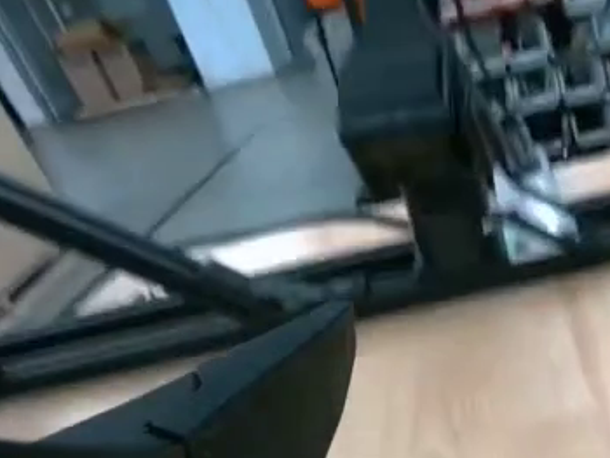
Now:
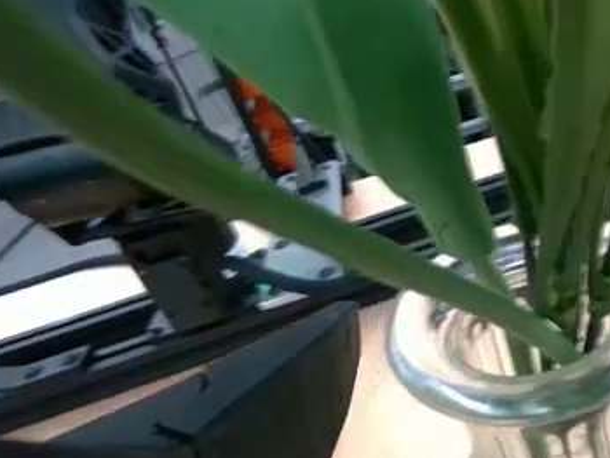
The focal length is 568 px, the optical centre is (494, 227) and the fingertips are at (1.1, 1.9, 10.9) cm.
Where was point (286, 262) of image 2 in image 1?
[533, 226]
